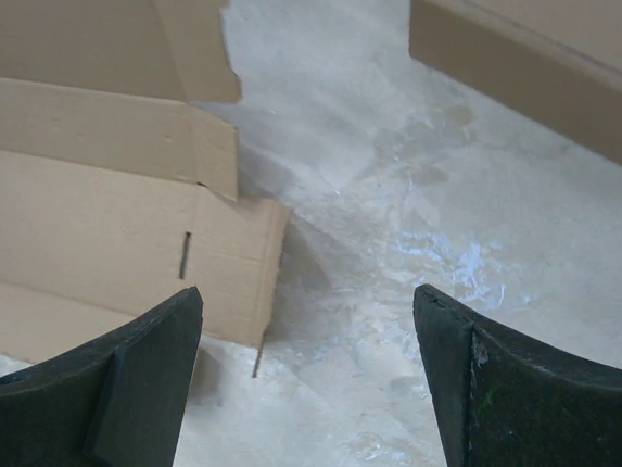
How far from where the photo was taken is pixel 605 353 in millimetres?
221

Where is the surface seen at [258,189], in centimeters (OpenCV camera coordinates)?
(-3.2, -2.7, 26.7)

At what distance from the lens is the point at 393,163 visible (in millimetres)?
252

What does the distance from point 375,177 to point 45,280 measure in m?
0.234

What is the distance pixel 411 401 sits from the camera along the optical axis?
236 mm

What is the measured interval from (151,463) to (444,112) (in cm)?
22.8

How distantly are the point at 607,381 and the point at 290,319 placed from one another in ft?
0.659

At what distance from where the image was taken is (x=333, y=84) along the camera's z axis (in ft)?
0.868

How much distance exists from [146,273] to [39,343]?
0.093m

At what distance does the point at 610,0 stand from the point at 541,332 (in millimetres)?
158

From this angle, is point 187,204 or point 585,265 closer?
point 585,265

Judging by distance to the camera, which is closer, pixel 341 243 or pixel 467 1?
pixel 467 1

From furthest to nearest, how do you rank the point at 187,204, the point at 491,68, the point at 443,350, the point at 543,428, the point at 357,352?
1. the point at 187,204
2. the point at 357,352
3. the point at 491,68
4. the point at 443,350
5. the point at 543,428

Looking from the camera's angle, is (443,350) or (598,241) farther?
(598,241)

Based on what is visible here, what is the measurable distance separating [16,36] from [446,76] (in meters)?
0.240

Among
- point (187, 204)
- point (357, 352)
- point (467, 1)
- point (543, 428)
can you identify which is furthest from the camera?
point (187, 204)

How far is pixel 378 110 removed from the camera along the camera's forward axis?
0.845 feet

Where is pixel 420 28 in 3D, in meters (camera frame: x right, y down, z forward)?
(0.056, -0.105, 0.223)

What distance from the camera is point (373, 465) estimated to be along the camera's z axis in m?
0.237

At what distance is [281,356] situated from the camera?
0.830 ft

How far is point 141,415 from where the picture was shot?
0.095 m

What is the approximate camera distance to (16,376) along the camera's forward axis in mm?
74

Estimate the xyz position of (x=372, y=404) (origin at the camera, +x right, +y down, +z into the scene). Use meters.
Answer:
(0.035, 0.098, 0.240)
